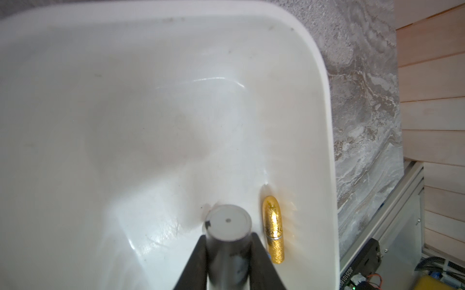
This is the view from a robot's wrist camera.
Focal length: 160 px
The real-world width of the gold lipstick seen at x=270, y=207 is close to 0.8 inches.
The distance between the lens and the gold lipstick seen at x=270, y=207 is 6.6 inches.
